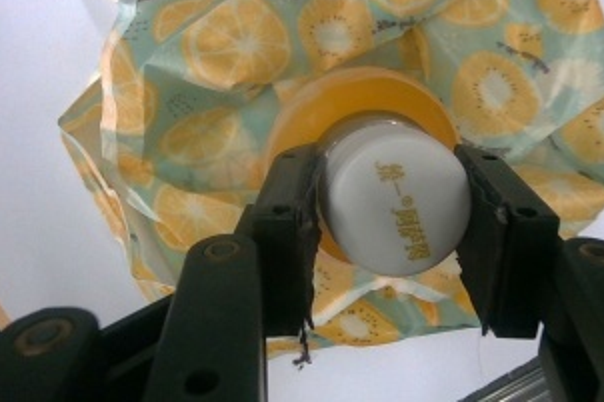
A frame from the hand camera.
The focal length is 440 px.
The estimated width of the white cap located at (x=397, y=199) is 3.1 centimeters.
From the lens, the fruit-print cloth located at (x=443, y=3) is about 22.8 centimeters away.
